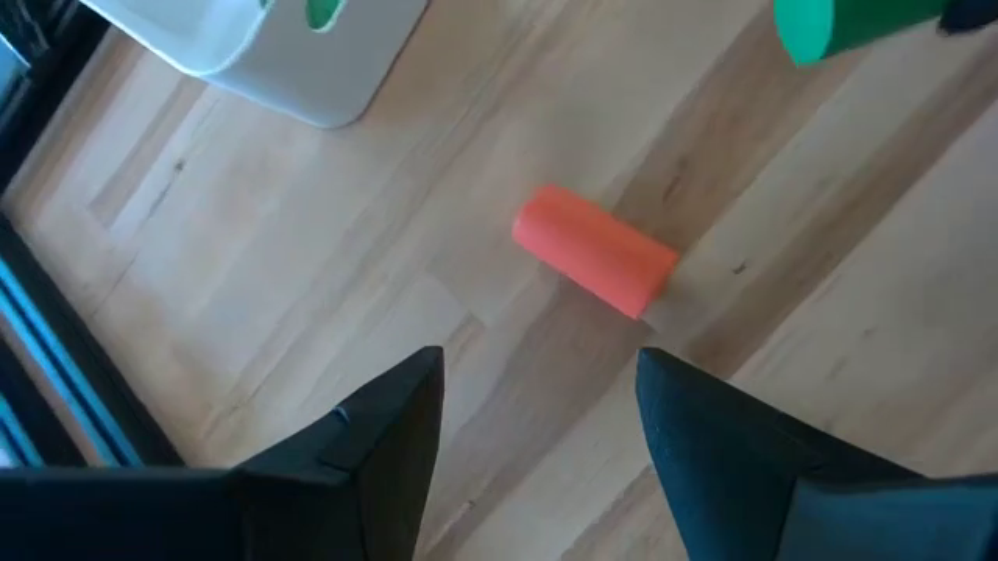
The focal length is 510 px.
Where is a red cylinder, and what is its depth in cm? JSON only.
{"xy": [594, 251], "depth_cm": 19.3}
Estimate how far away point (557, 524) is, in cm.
21.5
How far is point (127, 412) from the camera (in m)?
0.282
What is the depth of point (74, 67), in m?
0.322
